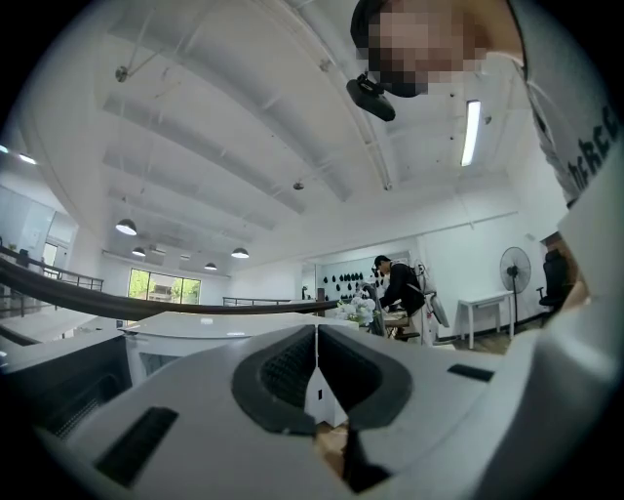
### Judge whether the point at (428, 246) lies more than 5 feet away from the camera.
yes

### the point at (269, 200) further than 20 feet from cam
no

### Please determine how far apart the point at (289, 284) and the point at (254, 345) are. Tell me briefly.
The Euclidean distance from the point at (289, 284) to the point at (254, 345) measures 15.1 feet.

